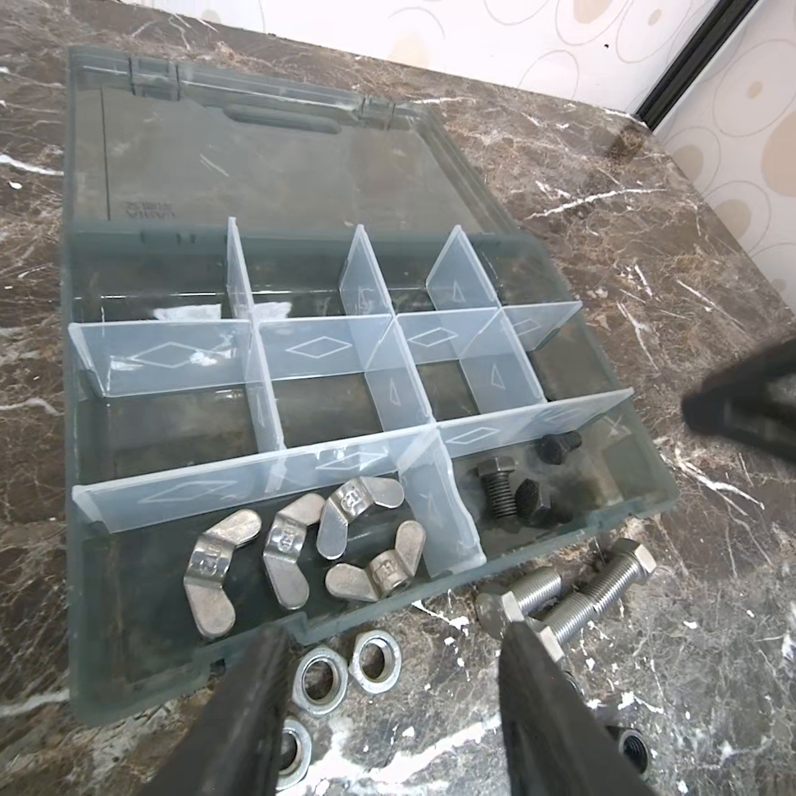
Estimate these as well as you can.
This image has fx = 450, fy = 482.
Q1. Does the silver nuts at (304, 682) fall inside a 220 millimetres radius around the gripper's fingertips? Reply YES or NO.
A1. YES

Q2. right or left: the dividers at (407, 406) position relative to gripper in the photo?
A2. Right

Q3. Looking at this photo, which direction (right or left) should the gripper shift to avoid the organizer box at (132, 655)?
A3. Right

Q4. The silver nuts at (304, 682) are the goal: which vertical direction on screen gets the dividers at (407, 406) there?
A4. Down

